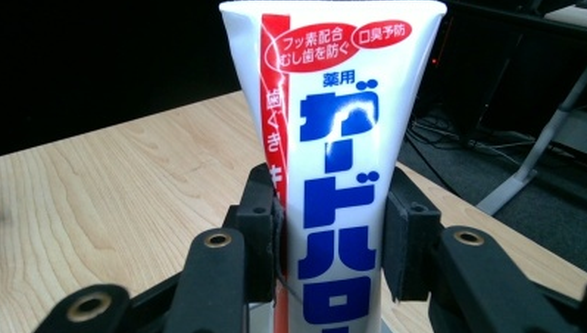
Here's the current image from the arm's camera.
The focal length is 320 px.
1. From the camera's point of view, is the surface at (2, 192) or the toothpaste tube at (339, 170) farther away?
I think the surface at (2, 192).
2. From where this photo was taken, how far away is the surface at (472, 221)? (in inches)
Around 14.0 in.
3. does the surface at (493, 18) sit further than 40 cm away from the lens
Yep.
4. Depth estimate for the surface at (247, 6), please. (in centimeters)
7.2 cm or so.
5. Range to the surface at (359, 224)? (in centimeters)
Depth: 8.3 cm.
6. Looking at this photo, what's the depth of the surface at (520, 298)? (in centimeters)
Close to 5.2 cm.
